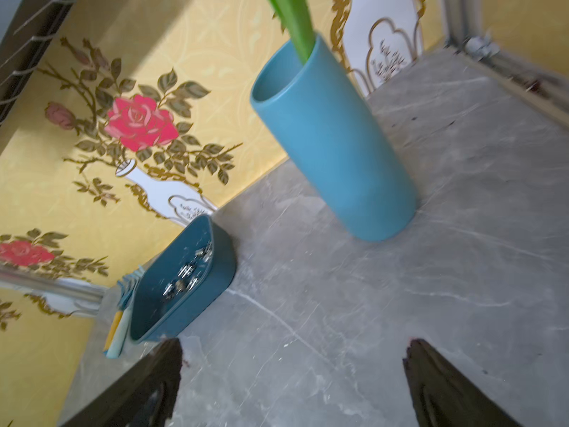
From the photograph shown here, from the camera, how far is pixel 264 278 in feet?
1.326

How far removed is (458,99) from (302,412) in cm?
43.4

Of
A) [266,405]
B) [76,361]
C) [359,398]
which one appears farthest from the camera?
[76,361]

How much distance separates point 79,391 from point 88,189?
1.594ft

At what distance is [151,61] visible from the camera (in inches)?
15.87

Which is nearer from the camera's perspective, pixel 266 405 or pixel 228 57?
pixel 266 405

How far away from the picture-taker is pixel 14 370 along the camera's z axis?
61.8 centimetres

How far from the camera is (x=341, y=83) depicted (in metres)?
0.198

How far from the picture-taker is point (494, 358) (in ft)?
0.666

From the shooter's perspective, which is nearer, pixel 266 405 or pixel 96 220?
pixel 266 405

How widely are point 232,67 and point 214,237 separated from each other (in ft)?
0.940

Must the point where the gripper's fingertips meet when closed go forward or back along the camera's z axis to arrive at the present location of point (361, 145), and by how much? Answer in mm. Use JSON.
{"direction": "forward", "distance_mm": 129}

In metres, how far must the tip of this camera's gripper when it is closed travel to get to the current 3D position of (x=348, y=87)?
0.195

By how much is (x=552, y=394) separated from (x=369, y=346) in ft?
0.449

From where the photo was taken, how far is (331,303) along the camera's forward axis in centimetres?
31.1

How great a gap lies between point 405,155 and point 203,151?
0.401m

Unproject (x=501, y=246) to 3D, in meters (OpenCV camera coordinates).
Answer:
(0.213, 0.030, 0.235)

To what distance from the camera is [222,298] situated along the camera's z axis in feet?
1.466

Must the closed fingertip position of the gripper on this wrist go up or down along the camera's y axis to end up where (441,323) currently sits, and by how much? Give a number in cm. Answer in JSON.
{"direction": "down", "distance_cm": 5.0}

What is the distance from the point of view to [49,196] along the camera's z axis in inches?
21.57

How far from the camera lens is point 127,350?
1.856ft

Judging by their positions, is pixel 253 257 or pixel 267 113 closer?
pixel 267 113

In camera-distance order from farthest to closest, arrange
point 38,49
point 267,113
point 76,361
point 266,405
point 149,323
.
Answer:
point 76,361 > point 149,323 > point 38,49 > point 266,405 > point 267,113

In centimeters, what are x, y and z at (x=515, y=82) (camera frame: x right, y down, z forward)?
(29.4, -15.6, 30.6)

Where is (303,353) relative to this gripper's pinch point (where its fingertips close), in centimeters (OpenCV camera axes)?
(2.4, 11.4, 20.8)

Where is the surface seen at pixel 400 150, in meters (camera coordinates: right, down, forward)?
(0.173, -0.088, 0.360)

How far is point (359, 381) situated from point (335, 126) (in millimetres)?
242
